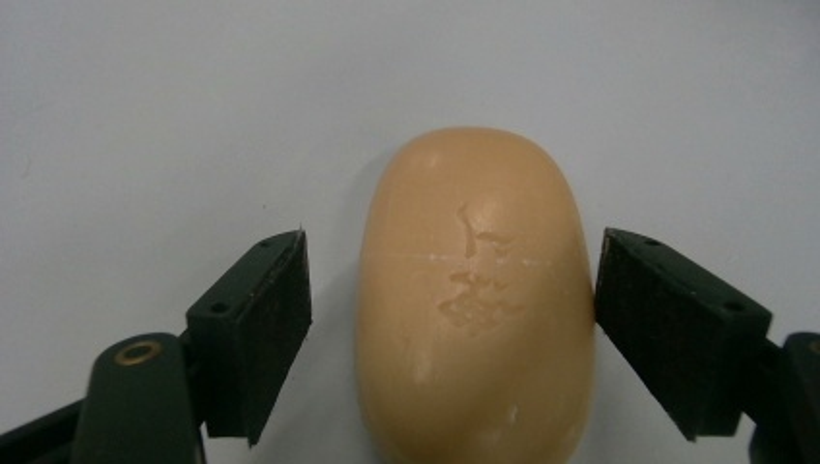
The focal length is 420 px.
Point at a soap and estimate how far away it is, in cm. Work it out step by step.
Location: (476, 314)
Endpoints: (358, 295), (590, 295)
Apparent size = 590 − 358 = 232 px
Real size ≈ 5.3 cm
Depth = focal length × real size ÷ apparent size = 420 × 5.3 ÷ 232 = 9.6 cm
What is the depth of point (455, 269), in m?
0.097
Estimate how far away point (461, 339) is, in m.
0.091
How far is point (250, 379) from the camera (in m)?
0.068
